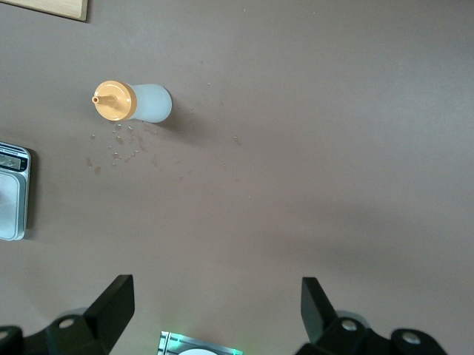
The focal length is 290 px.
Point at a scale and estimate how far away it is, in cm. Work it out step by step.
Position in the image: (15, 158)
Endpoints: (15, 146), (15, 239)
Size in pixels = 239 - 146 = 93 px
Actual size ~ 19.6 cm
Distance = focal length * actual size / size in pixels = 290 * 19.6 / 93 = 61.1 cm
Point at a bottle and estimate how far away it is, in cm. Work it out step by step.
Position in the image: (119, 101)
Endpoints: (131, 118), (132, 86)
Size in pixels = sqrt((132 - 131)**2 + (118 - 86)**2) = 32 px
Actual size ~ 4.5 cm
Distance = focal length * actual size / size in pixels = 290 * 4.5 / 32 = 40.8 cm
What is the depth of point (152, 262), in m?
0.621
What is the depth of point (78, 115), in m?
0.558
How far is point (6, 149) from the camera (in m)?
0.562
